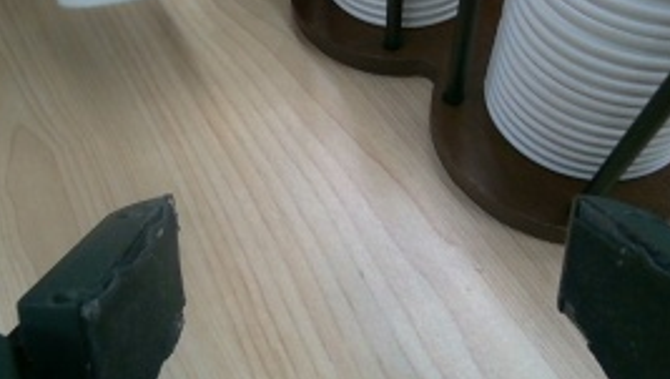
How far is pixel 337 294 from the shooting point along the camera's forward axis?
0.626 ft

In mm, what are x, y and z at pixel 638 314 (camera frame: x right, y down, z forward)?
(43, 18, 78)

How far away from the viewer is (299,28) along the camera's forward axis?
0.259 meters

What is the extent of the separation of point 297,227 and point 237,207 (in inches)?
1.02

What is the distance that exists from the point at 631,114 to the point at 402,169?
0.082 metres

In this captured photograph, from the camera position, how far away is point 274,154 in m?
0.223

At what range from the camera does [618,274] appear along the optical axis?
82 mm

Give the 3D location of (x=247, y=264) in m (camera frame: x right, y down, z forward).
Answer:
(-0.032, 0.028, 0.199)

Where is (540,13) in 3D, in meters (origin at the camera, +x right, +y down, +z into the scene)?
(0.059, -0.051, 0.159)

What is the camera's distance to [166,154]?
22.8 centimetres

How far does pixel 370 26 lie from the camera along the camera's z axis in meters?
0.240

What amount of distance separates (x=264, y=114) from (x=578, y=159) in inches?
4.90

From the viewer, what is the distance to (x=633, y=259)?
7.8cm

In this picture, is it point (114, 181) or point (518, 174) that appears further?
point (114, 181)

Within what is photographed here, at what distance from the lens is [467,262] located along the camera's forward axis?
0.193 meters

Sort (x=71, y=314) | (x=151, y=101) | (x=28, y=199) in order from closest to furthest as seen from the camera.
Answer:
(x=71, y=314)
(x=28, y=199)
(x=151, y=101)

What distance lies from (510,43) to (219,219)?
0.399 feet

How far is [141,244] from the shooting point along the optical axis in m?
0.081

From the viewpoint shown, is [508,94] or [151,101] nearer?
[508,94]

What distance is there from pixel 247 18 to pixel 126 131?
81 millimetres

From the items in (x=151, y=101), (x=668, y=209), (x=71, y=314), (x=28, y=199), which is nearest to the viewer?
(x=71, y=314)

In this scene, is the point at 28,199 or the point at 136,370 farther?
the point at 28,199

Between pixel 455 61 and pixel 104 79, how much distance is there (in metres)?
0.160
